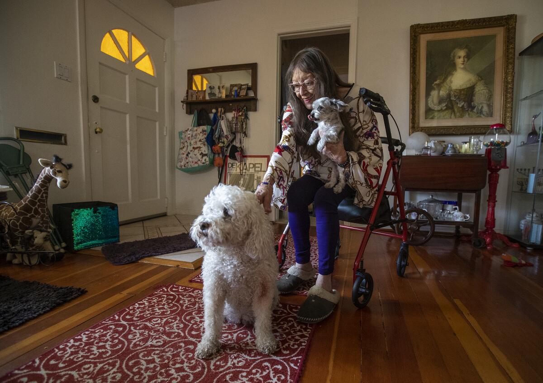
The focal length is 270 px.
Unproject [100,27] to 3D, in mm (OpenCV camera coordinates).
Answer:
(-1653, -1587, 2602)

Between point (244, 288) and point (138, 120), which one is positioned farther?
point (138, 120)

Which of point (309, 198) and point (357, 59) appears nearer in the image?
point (309, 198)

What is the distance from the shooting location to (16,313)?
3.68 ft

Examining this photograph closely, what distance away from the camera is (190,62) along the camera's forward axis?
3.61 meters

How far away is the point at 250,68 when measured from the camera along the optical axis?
334 centimetres

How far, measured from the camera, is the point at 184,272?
166cm

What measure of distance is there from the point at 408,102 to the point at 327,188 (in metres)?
2.31

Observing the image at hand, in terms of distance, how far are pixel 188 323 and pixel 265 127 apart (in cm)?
265

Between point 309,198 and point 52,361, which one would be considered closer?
point 52,361

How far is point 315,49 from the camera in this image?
1223mm

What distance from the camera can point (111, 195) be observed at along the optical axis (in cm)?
281

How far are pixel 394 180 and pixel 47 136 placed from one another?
2.61 m

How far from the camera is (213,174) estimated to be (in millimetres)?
3596

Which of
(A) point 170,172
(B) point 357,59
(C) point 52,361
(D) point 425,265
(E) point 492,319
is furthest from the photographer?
(A) point 170,172

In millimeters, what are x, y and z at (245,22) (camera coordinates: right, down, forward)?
(-332, -2115, 3373)

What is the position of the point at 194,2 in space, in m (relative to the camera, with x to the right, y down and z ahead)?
(-1.00, -2.45, 3.49)

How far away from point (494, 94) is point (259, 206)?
303 cm

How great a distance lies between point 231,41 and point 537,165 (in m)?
3.47

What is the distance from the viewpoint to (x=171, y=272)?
1.66m

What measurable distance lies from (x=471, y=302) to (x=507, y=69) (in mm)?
2515

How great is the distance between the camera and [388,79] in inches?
116

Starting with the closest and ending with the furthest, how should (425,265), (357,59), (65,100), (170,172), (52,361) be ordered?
1. (52,361)
2. (425,265)
3. (65,100)
4. (357,59)
5. (170,172)
